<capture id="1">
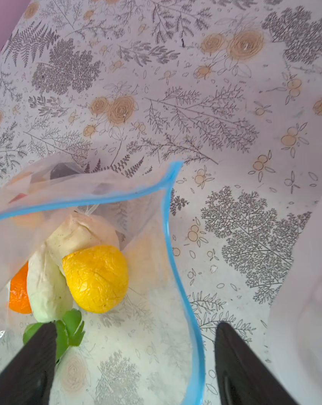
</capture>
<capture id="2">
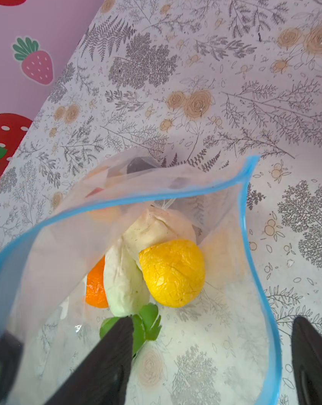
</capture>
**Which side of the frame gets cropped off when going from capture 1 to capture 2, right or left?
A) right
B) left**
A

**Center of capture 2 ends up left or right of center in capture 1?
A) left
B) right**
A

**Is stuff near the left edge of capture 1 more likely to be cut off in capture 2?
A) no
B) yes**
A

